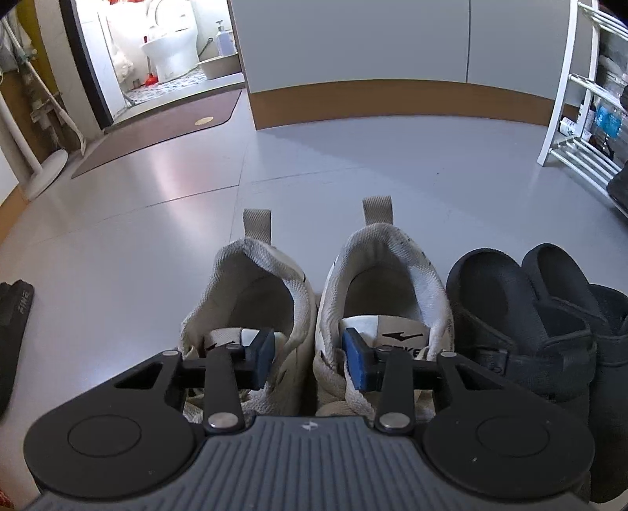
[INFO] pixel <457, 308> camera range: 0.232 metres.
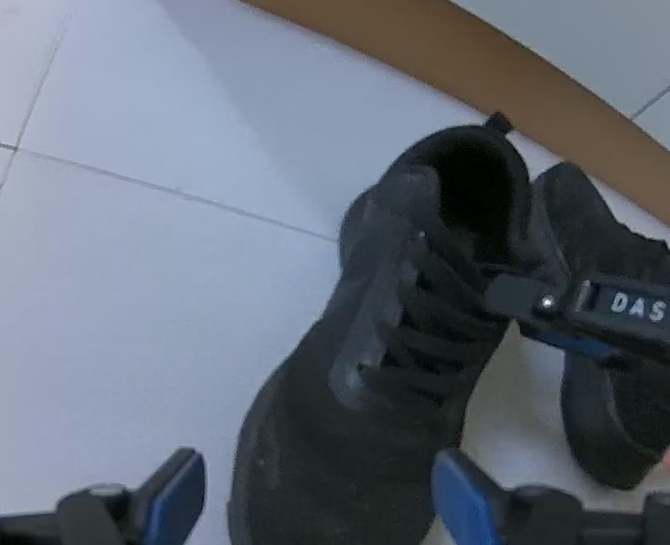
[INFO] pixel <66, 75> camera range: 0.341 metres.
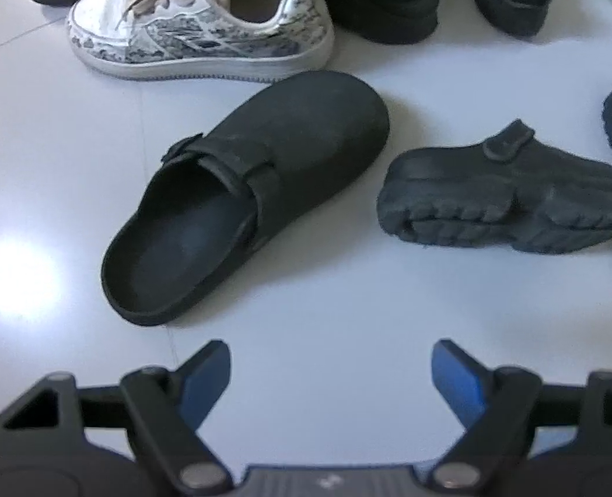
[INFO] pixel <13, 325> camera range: 0.373 metres.
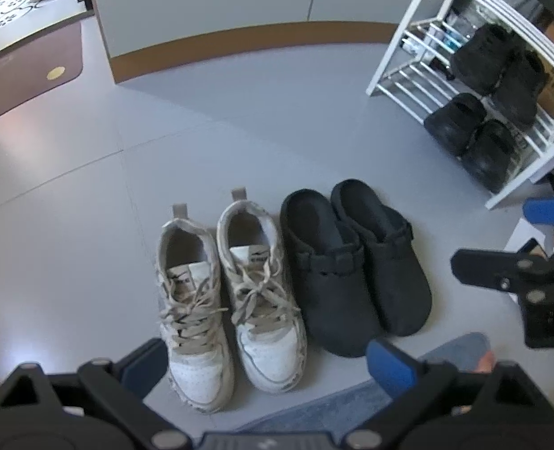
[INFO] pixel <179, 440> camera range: 0.056 metres.
